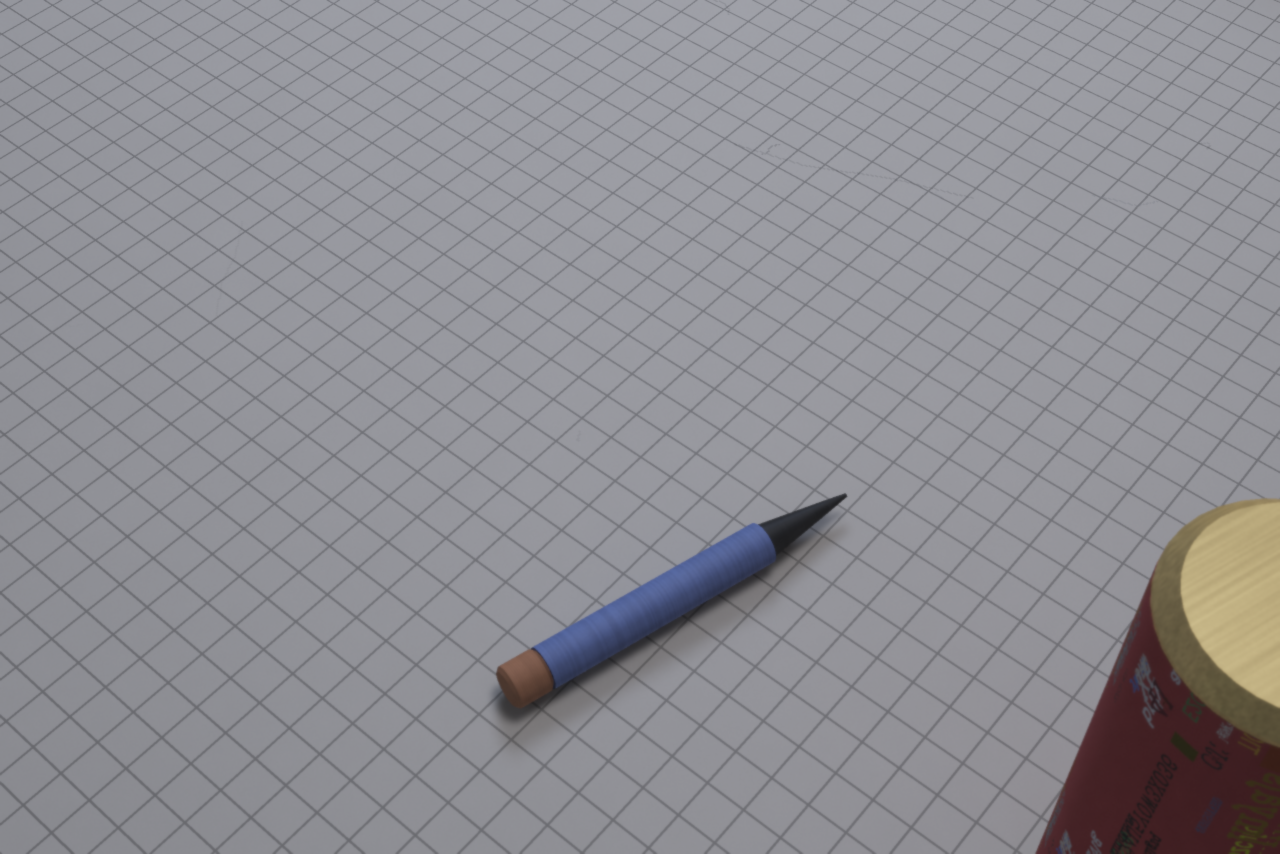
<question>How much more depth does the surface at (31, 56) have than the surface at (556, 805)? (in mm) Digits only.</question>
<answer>189</answer>
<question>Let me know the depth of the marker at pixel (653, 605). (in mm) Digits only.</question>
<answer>429</answer>
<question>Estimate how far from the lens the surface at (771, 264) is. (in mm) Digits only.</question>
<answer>525</answer>
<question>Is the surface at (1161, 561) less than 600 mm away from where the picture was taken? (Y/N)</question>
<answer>Y.</answer>
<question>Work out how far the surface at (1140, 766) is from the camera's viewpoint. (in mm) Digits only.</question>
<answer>303</answer>
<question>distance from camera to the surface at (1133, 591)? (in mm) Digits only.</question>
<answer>445</answer>
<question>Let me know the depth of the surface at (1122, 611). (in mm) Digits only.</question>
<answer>441</answer>
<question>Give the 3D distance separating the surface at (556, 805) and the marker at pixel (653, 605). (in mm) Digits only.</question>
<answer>58</answer>
